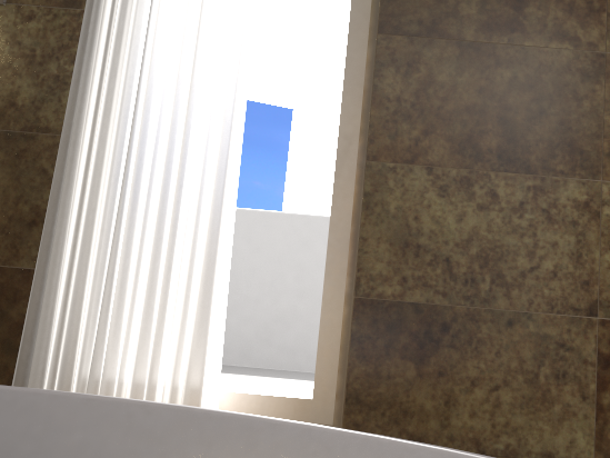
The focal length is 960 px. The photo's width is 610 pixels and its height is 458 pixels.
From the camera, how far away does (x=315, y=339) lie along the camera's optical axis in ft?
16.9

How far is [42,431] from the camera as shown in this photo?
1.21 m

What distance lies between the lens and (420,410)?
2.53 metres

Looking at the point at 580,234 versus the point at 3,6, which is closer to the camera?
the point at 580,234

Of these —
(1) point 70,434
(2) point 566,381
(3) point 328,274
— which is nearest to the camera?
(1) point 70,434

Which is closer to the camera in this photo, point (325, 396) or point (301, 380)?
point (325, 396)

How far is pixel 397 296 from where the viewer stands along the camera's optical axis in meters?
2.56

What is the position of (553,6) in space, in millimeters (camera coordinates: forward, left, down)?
(2583, -694, -614)

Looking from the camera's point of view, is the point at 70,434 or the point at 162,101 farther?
the point at 162,101

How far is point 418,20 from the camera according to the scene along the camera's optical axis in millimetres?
2610

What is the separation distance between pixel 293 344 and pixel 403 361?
2629 millimetres

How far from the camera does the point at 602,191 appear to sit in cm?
254

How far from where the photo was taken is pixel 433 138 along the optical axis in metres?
2.58

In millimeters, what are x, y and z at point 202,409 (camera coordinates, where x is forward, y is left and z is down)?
(1189, 117, 205)

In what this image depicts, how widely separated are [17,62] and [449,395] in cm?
147

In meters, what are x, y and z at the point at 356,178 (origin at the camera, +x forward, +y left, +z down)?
(2.71, -0.14, -0.14)

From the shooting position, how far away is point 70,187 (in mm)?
2594

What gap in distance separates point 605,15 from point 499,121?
430 millimetres

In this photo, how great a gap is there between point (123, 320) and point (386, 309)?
2.21 feet

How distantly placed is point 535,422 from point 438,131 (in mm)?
780

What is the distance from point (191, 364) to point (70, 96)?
2.55ft

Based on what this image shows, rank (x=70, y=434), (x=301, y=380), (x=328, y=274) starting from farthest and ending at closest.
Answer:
(x=301, y=380)
(x=328, y=274)
(x=70, y=434)

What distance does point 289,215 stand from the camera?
5.19m
